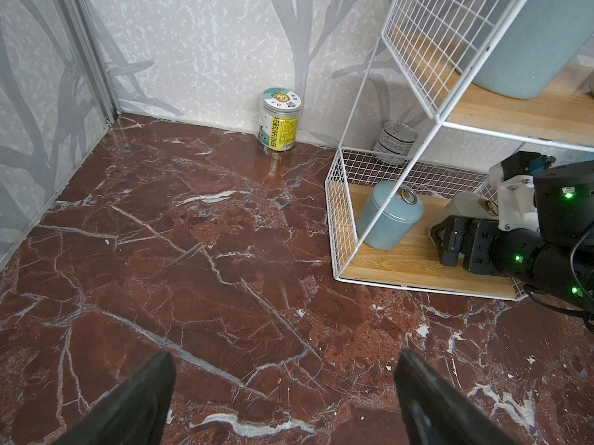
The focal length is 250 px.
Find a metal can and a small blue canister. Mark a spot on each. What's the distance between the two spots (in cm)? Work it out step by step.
Metal can: pixel (281, 104), depth ≈ 46.8 cm
Small blue canister: pixel (402, 212), depth ≈ 34.0 cm
Gap in the image plane ≈ 25.5 cm
Depth gap = 46.8 − 34.0 = 12.8 cm
Straight-line distance = √(gap in the image plane² + depth gap²) = √(25.5² + 12.8²) = 28.5 cm
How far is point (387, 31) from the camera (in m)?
0.302
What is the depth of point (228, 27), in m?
0.435
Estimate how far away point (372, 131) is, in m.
0.578
